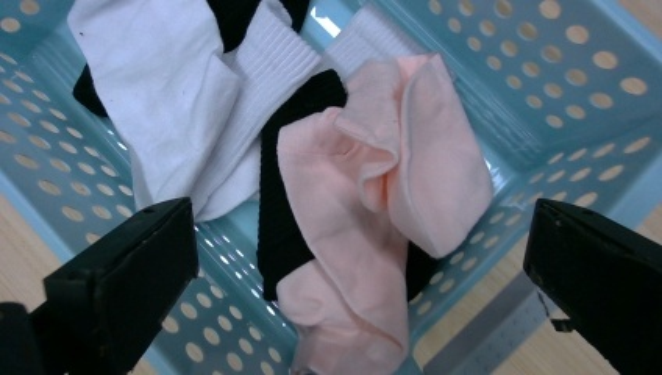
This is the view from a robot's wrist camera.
**Compute the depth of the surface at (72, 33) in camera coordinates. In cm, please.**
20.3 cm.

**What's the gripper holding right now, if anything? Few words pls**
Nothing, jaws are open

**Depth of the black sock at (270, 197) from the viewer in cm?**
17.7 cm.

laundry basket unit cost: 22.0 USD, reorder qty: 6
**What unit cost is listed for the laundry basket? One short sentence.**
The listed unit cost is 22.0 USD.

**The crumpled pink sock at (375, 211) — depth in cm?**
17.4 cm.

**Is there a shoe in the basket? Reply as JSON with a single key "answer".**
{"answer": "no"}

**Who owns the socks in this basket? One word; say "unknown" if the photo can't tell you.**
Unknown

